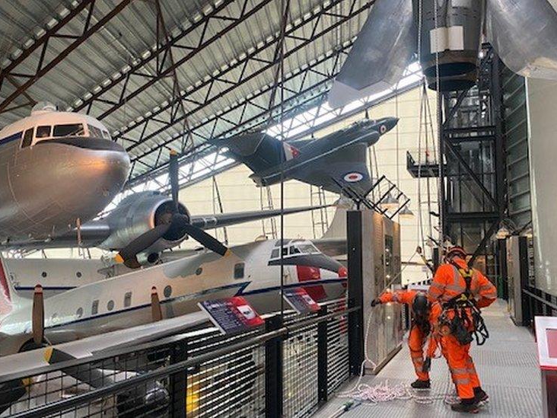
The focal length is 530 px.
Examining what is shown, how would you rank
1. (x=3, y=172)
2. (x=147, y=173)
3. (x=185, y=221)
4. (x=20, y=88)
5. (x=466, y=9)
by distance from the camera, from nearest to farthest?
(x=466, y=9)
(x=3, y=172)
(x=185, y=221)
(x=20, y=88)
(x=147, y=173)

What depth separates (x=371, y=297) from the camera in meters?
6.64

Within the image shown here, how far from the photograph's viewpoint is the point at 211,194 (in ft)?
93.9

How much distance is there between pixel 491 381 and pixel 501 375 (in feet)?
1.26

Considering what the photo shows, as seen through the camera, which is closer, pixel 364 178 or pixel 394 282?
pixel 394 282

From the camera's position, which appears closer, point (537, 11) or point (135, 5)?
point (537, 11)

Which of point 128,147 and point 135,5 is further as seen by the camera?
point 128,147

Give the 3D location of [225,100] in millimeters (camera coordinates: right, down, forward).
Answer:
(-2363, -4824, 23518)

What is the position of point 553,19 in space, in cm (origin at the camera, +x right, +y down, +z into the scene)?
(246, -170, 475)

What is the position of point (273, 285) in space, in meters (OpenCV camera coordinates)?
(-0.09, 1.40, 9.73)

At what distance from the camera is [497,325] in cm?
1138

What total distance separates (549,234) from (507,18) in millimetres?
4183

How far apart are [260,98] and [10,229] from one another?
1756 centimetres

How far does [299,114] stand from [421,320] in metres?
22.4

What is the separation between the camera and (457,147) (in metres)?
22.3

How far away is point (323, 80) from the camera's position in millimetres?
25077

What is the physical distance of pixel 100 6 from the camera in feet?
46.0

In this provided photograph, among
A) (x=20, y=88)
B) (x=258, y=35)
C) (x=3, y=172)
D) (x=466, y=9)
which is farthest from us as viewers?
(x=258, y=35)

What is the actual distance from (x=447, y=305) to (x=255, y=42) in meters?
16.8

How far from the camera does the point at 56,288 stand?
22269mm

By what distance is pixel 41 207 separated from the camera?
313 inches

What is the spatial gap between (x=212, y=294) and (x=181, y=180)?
1932 cm

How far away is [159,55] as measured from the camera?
17.7 metres
